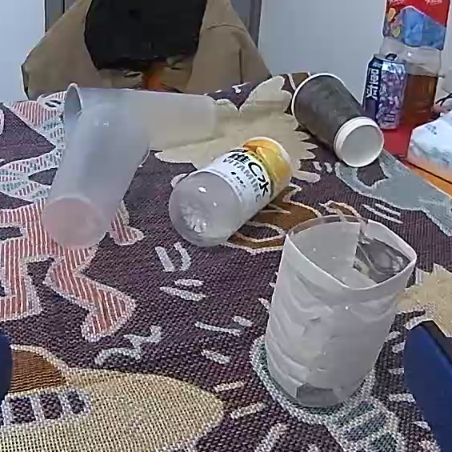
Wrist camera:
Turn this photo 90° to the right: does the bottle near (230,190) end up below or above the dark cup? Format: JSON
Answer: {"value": "above"}
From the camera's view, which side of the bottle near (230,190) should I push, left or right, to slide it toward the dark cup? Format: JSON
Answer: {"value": "left"}
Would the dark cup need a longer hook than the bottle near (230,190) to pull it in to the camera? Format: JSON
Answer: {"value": "yes"}
